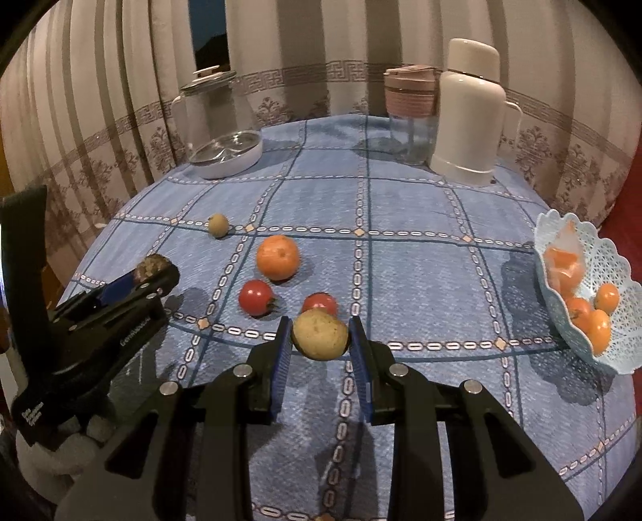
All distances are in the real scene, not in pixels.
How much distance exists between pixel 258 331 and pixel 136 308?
3.97 inches

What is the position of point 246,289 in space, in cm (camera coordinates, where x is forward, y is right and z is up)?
(19.1, -5.7, -2.2)

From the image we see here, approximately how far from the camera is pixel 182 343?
18.1 centimetres

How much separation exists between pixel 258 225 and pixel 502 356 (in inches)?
11.27

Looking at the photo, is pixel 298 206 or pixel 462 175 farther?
pixel 462 175

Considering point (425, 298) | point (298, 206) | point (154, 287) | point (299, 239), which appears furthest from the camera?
point (298, 206)

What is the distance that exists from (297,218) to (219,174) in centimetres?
22.5

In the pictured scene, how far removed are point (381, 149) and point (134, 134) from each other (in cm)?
69.6

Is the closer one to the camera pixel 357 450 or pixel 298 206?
pixel 357 450

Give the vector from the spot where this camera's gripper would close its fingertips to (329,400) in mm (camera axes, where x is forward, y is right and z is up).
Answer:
(17, 6, -56)

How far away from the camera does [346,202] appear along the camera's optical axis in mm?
300

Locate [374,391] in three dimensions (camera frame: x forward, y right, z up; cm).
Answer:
(6.9, 1.8, -4.1)

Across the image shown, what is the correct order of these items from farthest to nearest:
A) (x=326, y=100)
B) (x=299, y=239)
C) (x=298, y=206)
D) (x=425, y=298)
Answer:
(x=326, y=100)
(x=298, y=206)
(x=299, y=239)
(x=425, y=298)

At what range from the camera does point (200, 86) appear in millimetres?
290

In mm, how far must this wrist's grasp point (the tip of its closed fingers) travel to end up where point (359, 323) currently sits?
25

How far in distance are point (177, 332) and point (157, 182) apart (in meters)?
0.354

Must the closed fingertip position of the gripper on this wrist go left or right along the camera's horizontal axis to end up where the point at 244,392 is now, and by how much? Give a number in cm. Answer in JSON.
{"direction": "left", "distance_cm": 2.5}

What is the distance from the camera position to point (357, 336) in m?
0.102

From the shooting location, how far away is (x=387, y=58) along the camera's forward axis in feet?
1.293

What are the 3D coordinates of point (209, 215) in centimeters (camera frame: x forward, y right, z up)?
(31.1, -14.9, 6.5)

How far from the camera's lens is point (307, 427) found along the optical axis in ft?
0.439

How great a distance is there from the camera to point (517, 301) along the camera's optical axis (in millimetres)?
179

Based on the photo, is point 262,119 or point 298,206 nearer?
point 298,206

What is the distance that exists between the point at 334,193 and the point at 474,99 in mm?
263

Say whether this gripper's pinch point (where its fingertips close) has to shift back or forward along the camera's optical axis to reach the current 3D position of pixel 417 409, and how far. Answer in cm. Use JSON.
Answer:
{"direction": "back", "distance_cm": 7.4}

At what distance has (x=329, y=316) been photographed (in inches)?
4.40

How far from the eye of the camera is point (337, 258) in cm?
24.0
